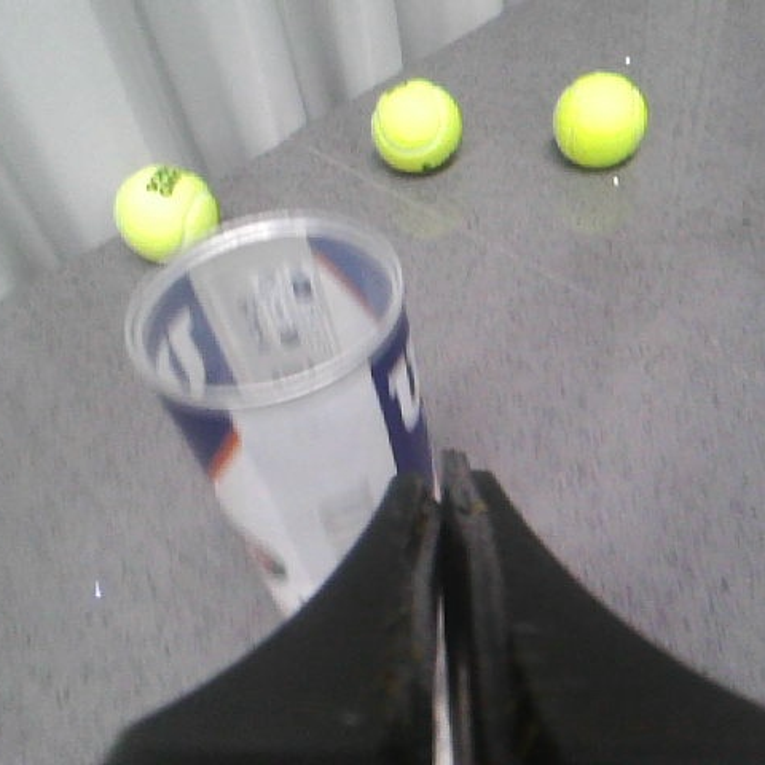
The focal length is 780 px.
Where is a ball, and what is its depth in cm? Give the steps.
Location: (601, 112)
Edge pixels: (600, 72), (600, 168)
Apparent size = 168 - 72 = 96 px
Physical size ≈ 6.5 cm
Depth = focal length · physical size / apparent size = 780 · 6.5 / 96 = 52.8 cm
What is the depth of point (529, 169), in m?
0.59
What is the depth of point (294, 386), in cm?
18.3
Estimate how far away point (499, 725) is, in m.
0.07
